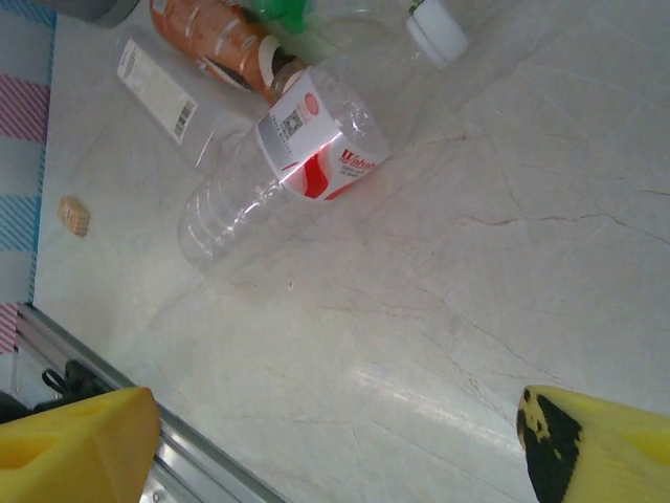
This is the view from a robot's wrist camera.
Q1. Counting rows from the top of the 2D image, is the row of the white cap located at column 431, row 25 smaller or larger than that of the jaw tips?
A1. Smaller

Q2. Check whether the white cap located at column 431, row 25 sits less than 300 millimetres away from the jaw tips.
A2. Yep

